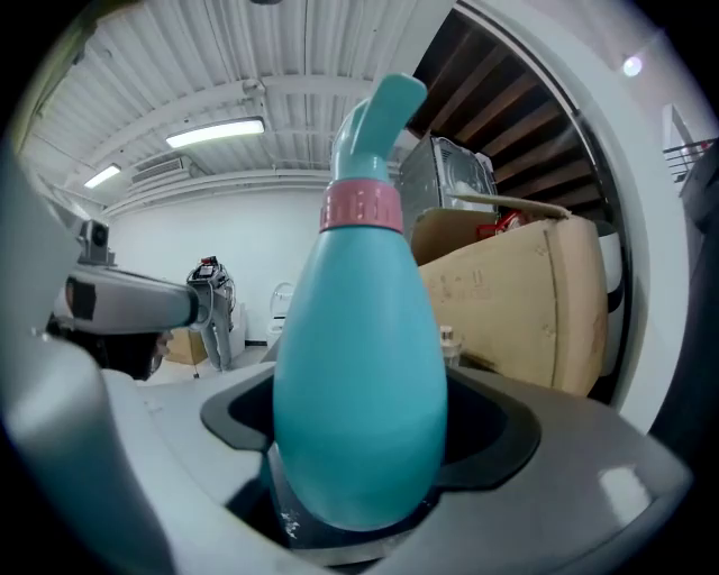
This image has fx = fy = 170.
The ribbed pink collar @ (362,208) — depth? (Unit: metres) ~0.06 m
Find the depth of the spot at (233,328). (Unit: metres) ~1.88 m
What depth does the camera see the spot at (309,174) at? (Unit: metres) ~2.02 m
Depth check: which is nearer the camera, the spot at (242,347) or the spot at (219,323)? the spot at (219,323)
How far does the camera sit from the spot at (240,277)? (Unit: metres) ~2.26 m
